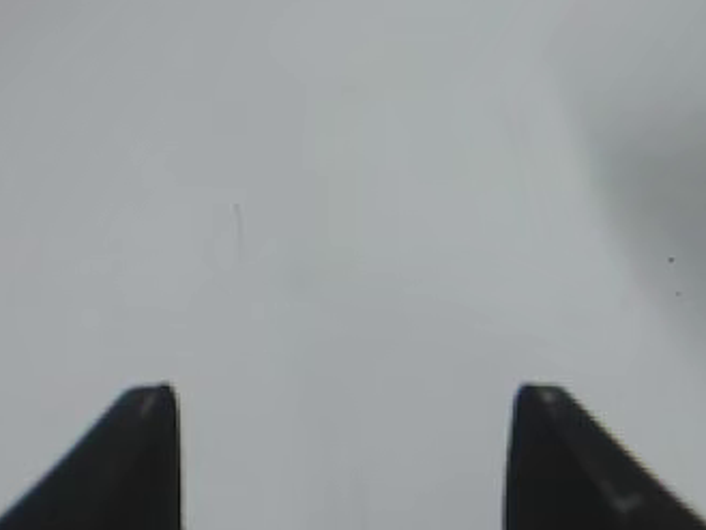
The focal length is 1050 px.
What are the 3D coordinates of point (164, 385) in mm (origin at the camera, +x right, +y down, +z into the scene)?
(-75, 48, 425)

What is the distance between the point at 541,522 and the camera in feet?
0.343

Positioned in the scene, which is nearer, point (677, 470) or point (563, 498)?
point (563, 498)

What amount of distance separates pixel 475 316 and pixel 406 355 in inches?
1.39

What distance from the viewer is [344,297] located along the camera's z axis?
452mm

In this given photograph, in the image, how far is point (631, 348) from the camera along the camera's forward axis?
43.7 centimetres

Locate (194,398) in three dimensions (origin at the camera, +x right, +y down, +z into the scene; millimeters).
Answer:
(-63, 52, 421)

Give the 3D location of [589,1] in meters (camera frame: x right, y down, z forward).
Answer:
(0.132, -0.147, 0.584)

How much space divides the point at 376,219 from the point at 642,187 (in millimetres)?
125

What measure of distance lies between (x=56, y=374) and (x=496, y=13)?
0.309m

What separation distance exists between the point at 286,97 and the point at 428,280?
13.6 cm

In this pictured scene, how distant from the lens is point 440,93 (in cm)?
53.7

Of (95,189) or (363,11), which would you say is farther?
(363,11)

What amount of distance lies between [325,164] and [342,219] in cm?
3.7

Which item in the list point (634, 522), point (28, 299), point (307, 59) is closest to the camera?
point (634, 522)

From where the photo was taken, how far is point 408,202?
1.599ft

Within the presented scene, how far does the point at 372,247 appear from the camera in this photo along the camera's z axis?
0.471 metres

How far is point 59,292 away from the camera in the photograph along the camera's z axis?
1.490 feet

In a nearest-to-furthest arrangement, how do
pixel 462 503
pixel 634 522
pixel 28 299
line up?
pixel 634 522 < pixel 462 503 < pixel 28 299

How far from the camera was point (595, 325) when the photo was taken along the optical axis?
1.457 feet

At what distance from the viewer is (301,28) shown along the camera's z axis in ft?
1.872

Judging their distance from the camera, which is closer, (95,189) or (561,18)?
(95,189)

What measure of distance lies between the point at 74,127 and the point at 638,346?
286mm
